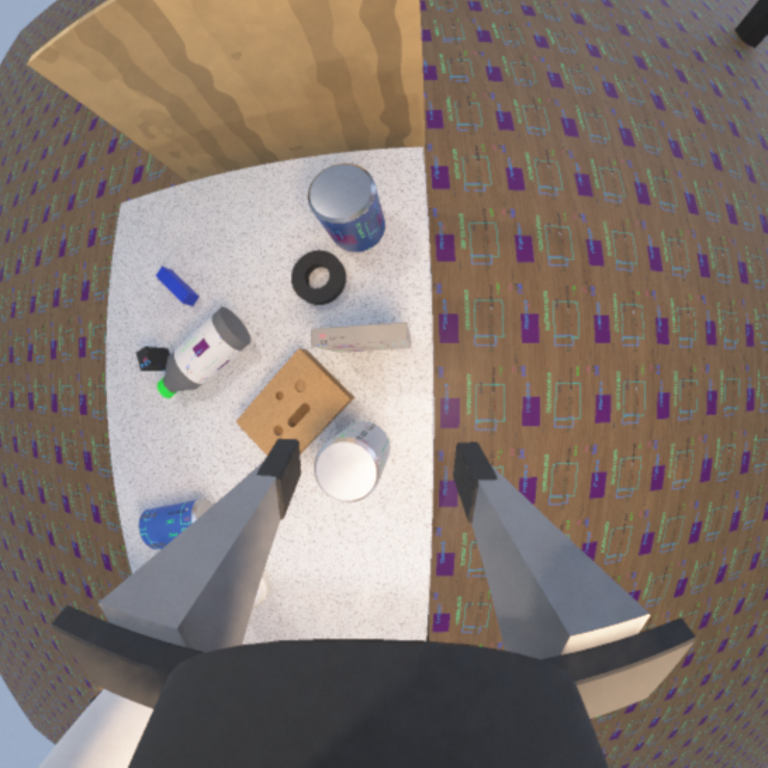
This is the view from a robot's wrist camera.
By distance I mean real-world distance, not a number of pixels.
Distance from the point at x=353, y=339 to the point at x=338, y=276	14.0cm
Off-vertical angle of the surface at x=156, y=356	0°
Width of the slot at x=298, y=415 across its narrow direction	1.2cm
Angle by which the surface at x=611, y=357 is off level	0°
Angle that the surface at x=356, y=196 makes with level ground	0°
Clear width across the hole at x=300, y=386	1.5cm
